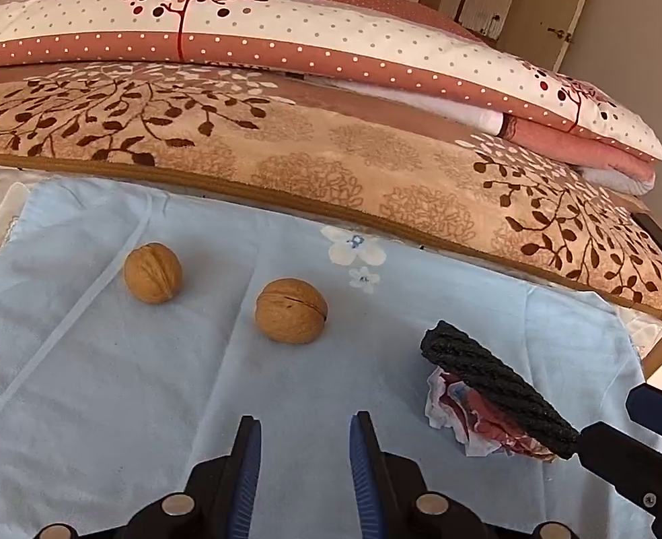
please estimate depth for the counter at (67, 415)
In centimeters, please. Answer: 15.5 cm.
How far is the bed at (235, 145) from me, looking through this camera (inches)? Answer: 15.2 in.
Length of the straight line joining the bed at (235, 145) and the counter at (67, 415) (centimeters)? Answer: 29.8 cm.
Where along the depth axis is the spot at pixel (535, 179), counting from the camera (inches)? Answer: 19.7 in.
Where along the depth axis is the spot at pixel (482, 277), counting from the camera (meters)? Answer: 0.305 m.
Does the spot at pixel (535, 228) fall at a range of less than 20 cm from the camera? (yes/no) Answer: No.
